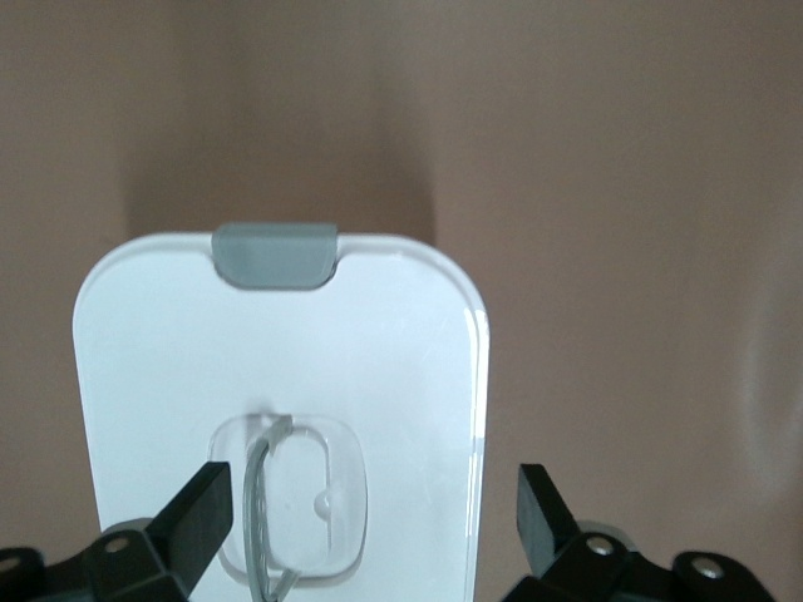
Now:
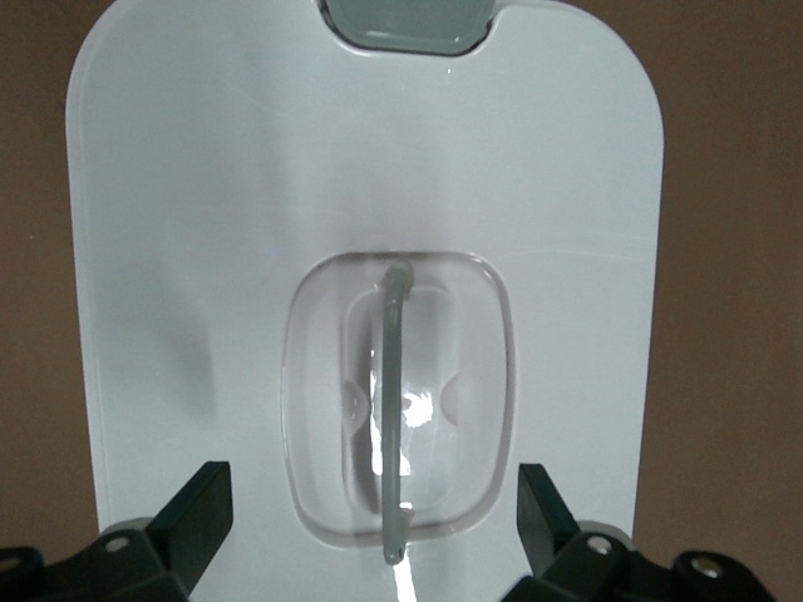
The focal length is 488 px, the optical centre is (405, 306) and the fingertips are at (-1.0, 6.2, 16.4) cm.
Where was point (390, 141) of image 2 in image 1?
[269, 346]
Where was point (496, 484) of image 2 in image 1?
[360, 558]
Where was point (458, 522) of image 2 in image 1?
[333, 578]
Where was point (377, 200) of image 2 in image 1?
[264, 381]
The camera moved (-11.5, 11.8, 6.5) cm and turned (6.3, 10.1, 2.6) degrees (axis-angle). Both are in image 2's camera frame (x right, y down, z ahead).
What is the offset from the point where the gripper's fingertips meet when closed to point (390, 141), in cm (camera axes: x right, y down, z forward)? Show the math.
Match in image 1: (269, 346)
Lens distortion: small
With the camera's turn undone = (269, 346) rotated by (-6.3, -10.1, -2.6) degrees = (171, 414)
Disparity in y = 414 - 141 = 273 px
Pixels from centre = 414 - 306 = 108 px
Depth = (focal length * move down - pixels from centre * move ahead) / disparity = (488 * 11.8 - 108 * 6.5) / 273 = (5758.4 - 702) / 273 = 5056.4 / 273 = 18.5 cm
Right of the camera = (x - centre x) * depth / focal length = (390 - 405) * 18.5 / 488 = -0.6 cm
Down from the camera = (y - centre y) * depth / focal length = (141 - 306) * 18.5 / 488 = -6.3 cm
From the fingertips = (right, down, depth) - fingertips = (-0.6, -6.3, 18.5) - (-1.0, 6.2, 16.4) = (0.4, -12.5, 2.1) cm
Is that point where the fingertips would close? no
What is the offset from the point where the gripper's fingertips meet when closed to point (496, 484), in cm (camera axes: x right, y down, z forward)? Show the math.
Match in image 1: (360, 558)
Lens distortion: small
With the camera's turn undone = (360, 558) rotated by (-6.3, -10.1, -2.6) degrees = (279, 644)
Disparity in x = 279 - 496 = -217 px
Pixels from centre = 279 - 405 = -126 px
Depth = (focal length * move right - pixels from centre * move ahead) / disparity = (488 * (-11.5) - (-126) * 6.5) / (-217) = (-5612 - (-819)) / (-217) = -4793 / (-217) = 22.1 cm
Right of the camera = (x - centre x) * depth / focal length = (496 - 405) * 22.1 / 488 = 4.1 cm
Down from the camera = (y - centre y) * depth / focal length = (484 - 306) * 22.1 / 488 = 8.1 cm
From the fingertips = (right, down, depth) - fingertips = (4.1, 8.1, 22.1) - (-1.0, 6.2, 16.4) = (5.1, 1.9, 5.7) cm
Is that point where the fingertips would close? no
